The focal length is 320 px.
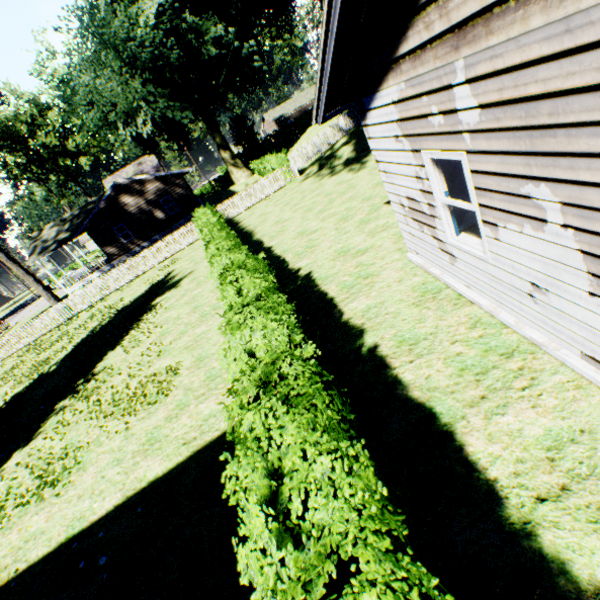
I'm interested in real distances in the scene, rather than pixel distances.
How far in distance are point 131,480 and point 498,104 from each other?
315 inches

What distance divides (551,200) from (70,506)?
9.23m

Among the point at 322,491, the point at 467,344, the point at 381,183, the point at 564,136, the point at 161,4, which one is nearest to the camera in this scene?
the point at 322,491

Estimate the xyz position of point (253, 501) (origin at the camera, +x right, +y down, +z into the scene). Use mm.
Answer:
(-329, 1424, 2285)

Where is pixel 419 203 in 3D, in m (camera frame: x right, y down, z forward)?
(2.13, -1.71, 5.76)

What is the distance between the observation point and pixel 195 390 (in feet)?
25.3

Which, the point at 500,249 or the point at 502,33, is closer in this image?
the point at 502,33

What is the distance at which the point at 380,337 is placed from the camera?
605 cm

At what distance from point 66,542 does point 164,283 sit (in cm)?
1379

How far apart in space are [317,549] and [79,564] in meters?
5.41

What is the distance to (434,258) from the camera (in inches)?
252

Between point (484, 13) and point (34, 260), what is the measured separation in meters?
36.4

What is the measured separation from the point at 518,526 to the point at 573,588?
50 cm

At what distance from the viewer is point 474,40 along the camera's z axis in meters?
2.91

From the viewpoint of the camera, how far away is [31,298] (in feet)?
200

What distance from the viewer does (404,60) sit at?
4019 millimetres

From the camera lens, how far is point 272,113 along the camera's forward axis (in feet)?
215

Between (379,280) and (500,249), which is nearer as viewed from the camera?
(500,249)

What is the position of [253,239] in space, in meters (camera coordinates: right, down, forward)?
(-2.39, -3.12, 16.68)

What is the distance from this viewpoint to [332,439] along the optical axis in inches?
111

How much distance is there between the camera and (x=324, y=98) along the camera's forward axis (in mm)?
5967

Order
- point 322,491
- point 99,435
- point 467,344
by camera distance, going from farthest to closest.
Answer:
point 99,435
point 467,344
point 322,491

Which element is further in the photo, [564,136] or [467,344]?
[467,344]
